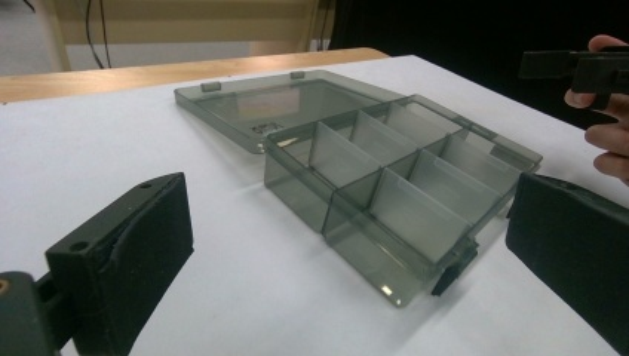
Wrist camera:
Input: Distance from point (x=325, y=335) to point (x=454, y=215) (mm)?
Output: 97
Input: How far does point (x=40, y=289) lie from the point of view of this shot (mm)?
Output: 55
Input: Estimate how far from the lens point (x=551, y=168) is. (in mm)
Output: 351
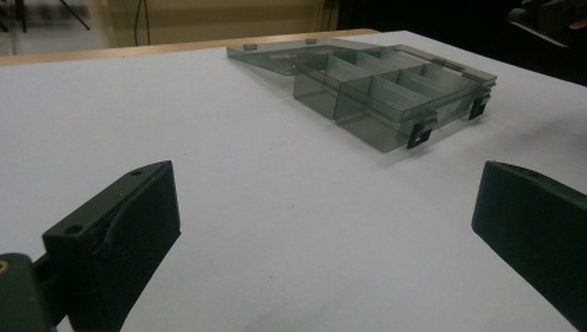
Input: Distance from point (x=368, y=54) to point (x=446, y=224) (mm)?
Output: 247
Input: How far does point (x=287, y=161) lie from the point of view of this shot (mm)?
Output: 233
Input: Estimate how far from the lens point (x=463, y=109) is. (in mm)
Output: 316
